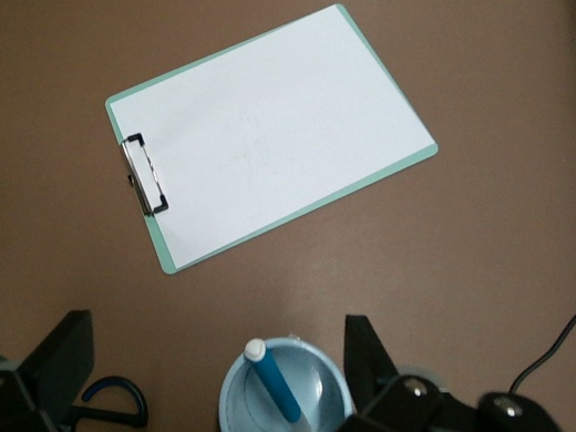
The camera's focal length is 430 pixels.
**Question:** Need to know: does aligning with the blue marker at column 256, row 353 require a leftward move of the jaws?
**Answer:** nope

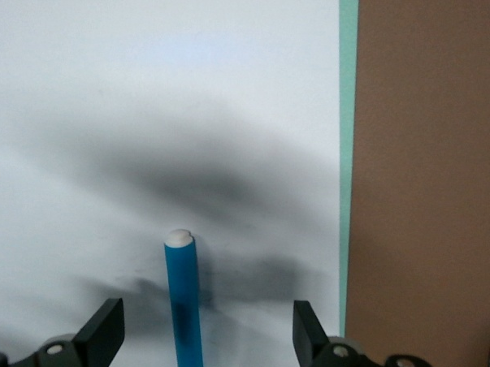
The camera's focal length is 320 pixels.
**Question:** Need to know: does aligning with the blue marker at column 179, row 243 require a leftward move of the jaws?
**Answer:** yep

